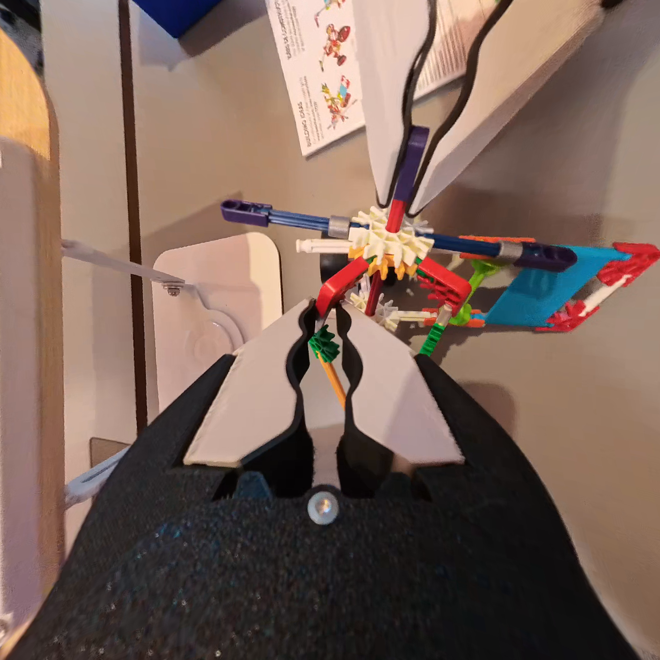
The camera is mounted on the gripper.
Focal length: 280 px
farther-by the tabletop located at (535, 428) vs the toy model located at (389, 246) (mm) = 72
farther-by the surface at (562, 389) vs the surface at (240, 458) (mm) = 123
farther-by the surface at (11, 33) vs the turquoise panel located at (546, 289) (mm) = 1677
